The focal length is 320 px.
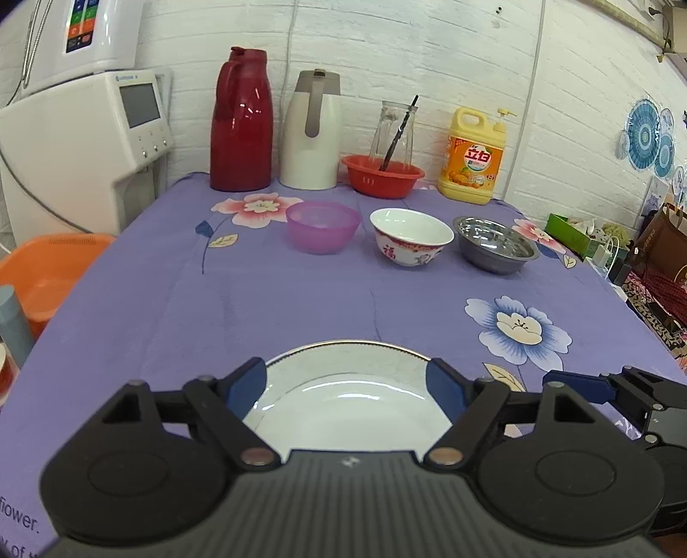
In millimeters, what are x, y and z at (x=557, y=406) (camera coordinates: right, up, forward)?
(61, -36, 77)

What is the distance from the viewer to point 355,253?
435 mm

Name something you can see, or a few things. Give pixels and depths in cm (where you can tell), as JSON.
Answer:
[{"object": "white plate", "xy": [348, 404], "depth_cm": 20.8}, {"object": "water dispenser", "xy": [82, 150]}, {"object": "red basket", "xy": [382, 174], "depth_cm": 60.7}, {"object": "steel bowl", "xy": [494, 249]}, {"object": "orange basin", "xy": [43, 275]}, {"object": "white patterned bowl", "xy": [410, 243], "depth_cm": 37.3}]

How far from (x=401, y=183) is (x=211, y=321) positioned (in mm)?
489

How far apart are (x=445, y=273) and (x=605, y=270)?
0.643 metres

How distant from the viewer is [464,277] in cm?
42.7

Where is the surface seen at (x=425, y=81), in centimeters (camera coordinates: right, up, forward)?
(17.9, 51.3, 67.6)

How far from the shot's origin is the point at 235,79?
49.7cm

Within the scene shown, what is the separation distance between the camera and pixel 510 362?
295 mm

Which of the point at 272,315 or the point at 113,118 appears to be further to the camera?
the point at 113,118

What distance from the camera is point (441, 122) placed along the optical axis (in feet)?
2.443

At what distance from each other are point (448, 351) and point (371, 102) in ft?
2.133

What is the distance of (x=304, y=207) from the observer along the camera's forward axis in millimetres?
451

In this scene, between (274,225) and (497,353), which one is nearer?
(497,353)

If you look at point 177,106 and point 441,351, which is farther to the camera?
point 177,106

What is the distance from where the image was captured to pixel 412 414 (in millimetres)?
206

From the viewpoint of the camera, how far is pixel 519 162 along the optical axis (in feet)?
2.698

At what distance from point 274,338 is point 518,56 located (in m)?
0.940
